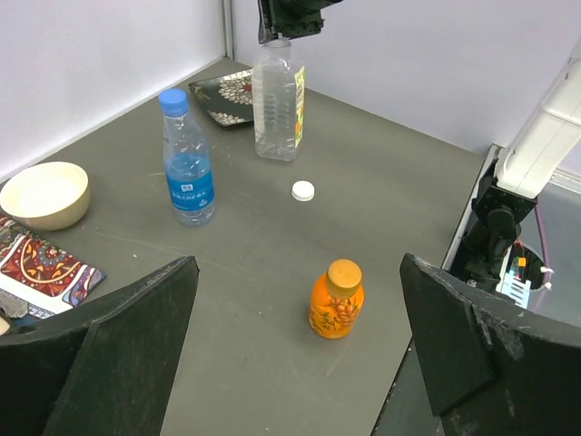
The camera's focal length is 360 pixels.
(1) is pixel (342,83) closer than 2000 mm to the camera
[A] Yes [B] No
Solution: A
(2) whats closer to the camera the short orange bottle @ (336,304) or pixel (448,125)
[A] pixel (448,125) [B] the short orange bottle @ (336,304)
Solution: B
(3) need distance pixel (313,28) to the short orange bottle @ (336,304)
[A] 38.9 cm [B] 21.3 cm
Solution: A
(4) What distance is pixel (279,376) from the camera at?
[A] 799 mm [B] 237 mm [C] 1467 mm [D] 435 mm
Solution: D
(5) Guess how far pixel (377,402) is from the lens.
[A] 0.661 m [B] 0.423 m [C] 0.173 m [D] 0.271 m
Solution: B
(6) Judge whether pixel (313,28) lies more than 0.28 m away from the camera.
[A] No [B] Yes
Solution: B
